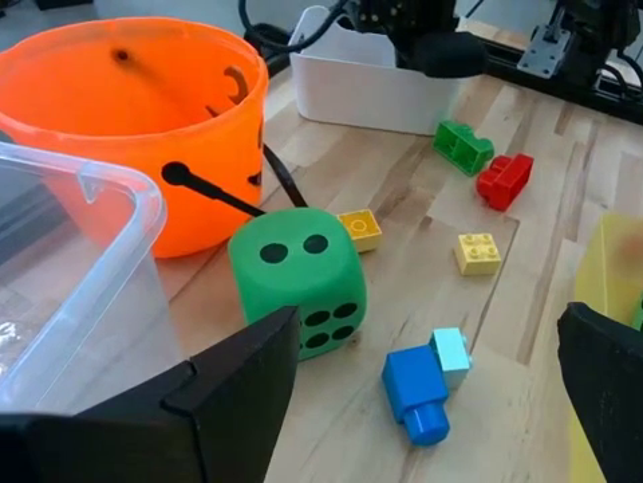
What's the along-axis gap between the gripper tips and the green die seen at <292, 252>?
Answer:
6.4 inches
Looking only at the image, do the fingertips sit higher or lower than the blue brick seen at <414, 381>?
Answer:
higher
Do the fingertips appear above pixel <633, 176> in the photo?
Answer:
no
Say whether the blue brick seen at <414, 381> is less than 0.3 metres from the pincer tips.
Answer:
yes
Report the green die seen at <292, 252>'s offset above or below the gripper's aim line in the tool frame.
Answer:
down: 1.7 inches
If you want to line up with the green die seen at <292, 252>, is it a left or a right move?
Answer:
left
